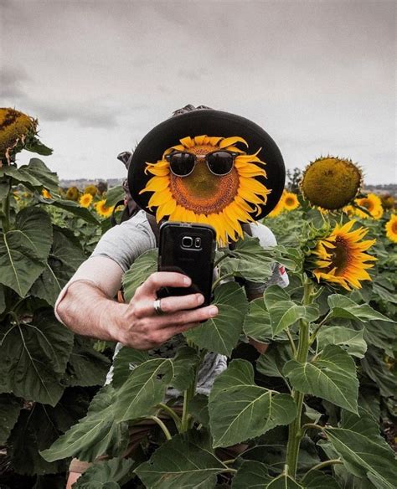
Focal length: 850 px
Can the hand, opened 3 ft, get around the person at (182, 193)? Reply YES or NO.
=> YES
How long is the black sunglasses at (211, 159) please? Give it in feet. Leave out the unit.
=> 0.4
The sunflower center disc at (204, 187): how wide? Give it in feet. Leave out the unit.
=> 0.5
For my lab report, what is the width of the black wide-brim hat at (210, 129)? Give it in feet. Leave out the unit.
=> 1.1
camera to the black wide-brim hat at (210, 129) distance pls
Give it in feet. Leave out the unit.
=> 6.0
